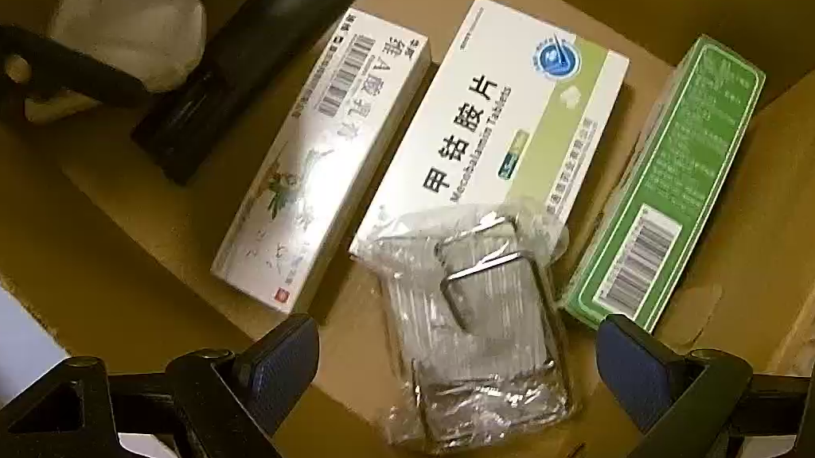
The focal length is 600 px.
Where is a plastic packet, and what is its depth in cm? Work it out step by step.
Location: (469, 297)
Endpoints: (456, 206), (489, 443)
Size in pixels = sqrt((489 - 456)^2 + (443 - 206)^2) = 239 px
Actual size: about 8.6 cm
Distance from the camera = focal length * actual size / size in pixels = 600 * 8.6 / 239 = 21.6 cm
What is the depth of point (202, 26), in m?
0.169
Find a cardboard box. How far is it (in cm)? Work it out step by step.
Location: (517, 103)
Endpoints: (413, 119), (575, 195)
Size in pixels = sqrt((575 - 413)^2 + (195 - 119)^2) = 179 px
Actual size: about 6.7 cm
Distance from the camera = focal length * actual size / size in pixels = 600 * 6.7 / 179 = 22.5 cm
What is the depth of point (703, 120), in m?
0.191
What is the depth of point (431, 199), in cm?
21.8
